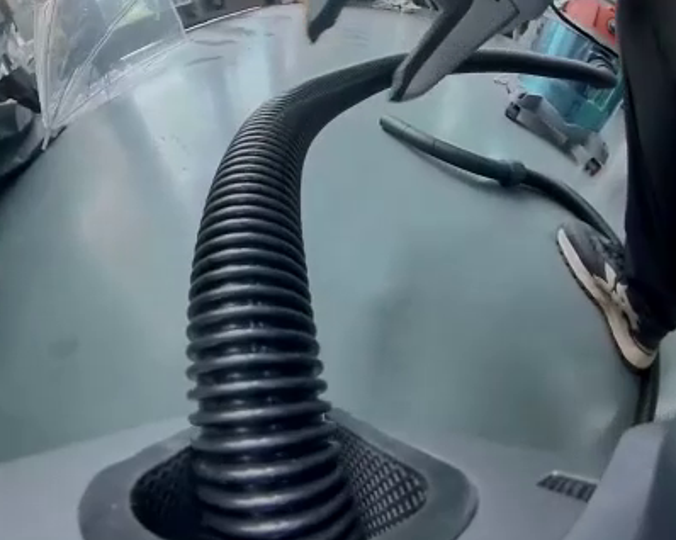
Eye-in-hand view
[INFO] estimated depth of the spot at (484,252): 0.37 m
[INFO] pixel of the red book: Not in frame
